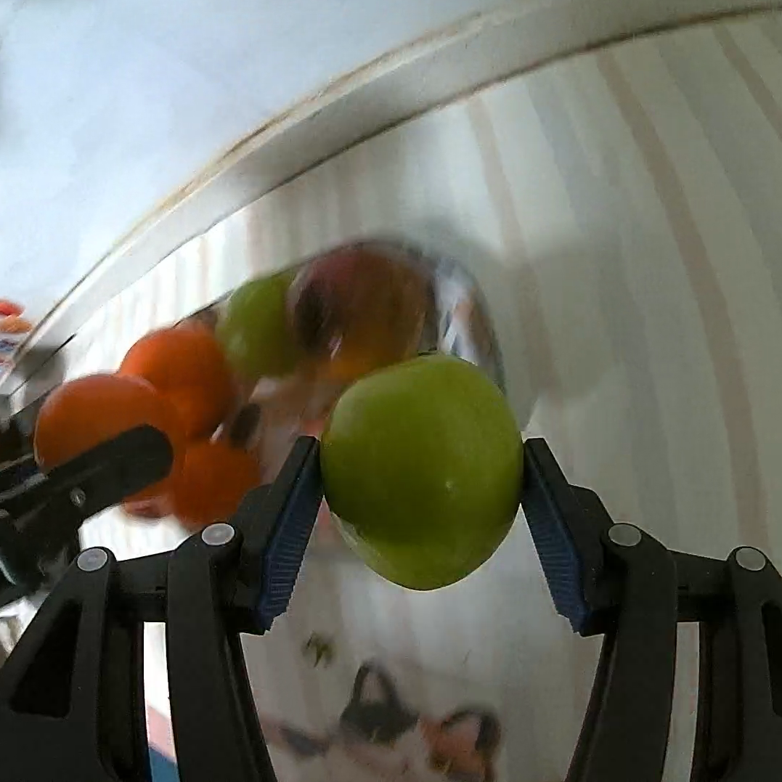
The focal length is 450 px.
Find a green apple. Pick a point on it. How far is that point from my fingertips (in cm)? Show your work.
Where the fingertips would meet: pixel (423, 456), depth ≈ 12.9 cm
Green apple: pixel (420, 443), depth ≈ 9.1 cm
Ahead = object depth - fingertip depth = 9.1 - 12.9 = -3.8 cm
Right of the fingertips ≈ -0.1 cm
Down from the fingertips ≈ -1.4 cm
Distance = √(ahead² + right² + down²) = √((-3.8)² + (-0.1)² + (-1.4)²) = 4.1 cm
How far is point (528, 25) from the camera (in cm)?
20.2
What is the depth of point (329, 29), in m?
0.20
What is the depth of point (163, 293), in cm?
35.6
